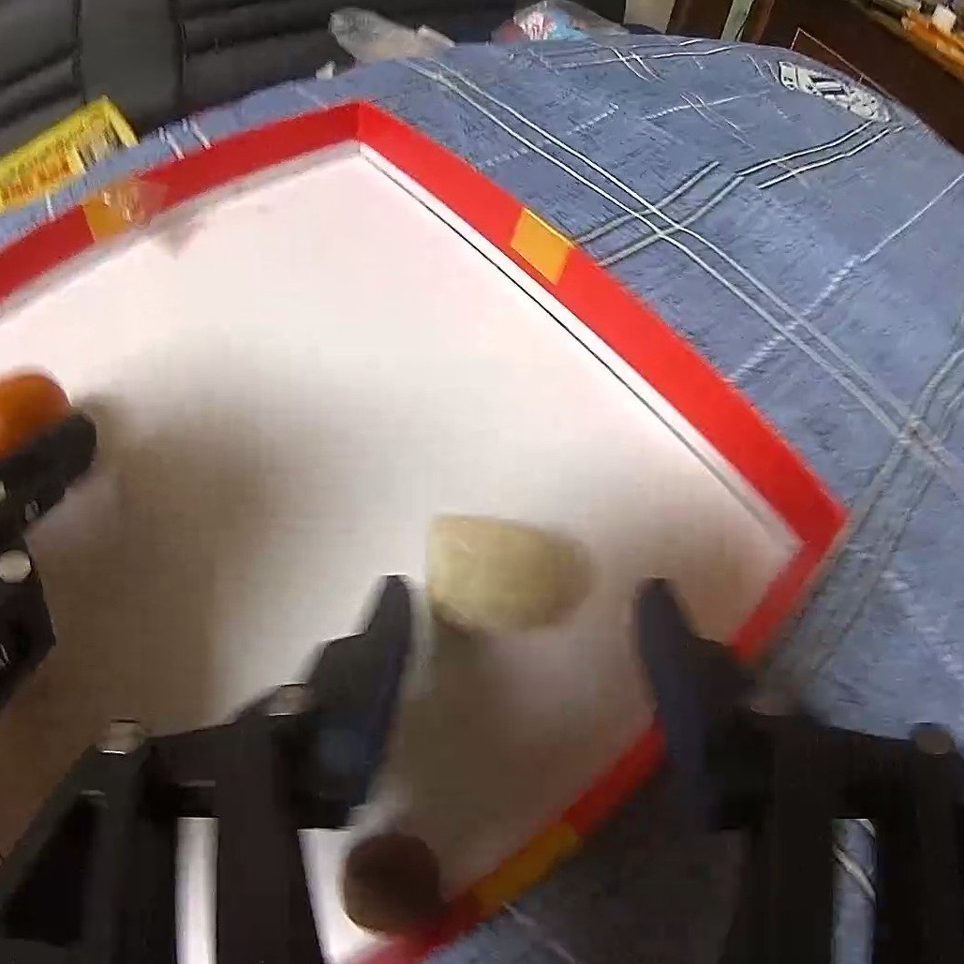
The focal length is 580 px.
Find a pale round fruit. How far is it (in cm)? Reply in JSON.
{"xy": [503, 570], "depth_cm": 12.6}
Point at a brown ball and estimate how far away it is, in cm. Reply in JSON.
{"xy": [391, 881], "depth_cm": 9.0}
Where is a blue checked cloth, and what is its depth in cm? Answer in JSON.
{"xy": [859, 238], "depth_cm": 27.4}
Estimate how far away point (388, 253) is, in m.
0.200
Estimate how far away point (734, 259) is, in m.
0.237
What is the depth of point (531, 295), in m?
0.198
